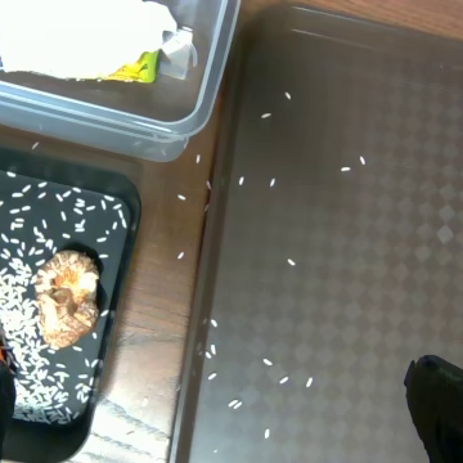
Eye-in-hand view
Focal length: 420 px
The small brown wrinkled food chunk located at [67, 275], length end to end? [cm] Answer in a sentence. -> Tip to tip, the small brown wrinkled food chunk located at [67, 275] measures about 6.2 cm.
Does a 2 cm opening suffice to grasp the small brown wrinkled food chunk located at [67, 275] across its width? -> no
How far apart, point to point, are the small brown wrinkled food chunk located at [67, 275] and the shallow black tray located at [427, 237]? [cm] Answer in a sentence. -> From the small brown wrinkled food chunk located at [67, 275] to the shallow black tray located at [427, 237] it is 27.6 cm.
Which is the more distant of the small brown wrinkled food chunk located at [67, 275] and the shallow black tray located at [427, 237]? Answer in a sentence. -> Of the pair the small brown wrinkled food chunk located at [67, 275] and the shallow black tray located at [427, 237], the one farther out is the shallow black tray.
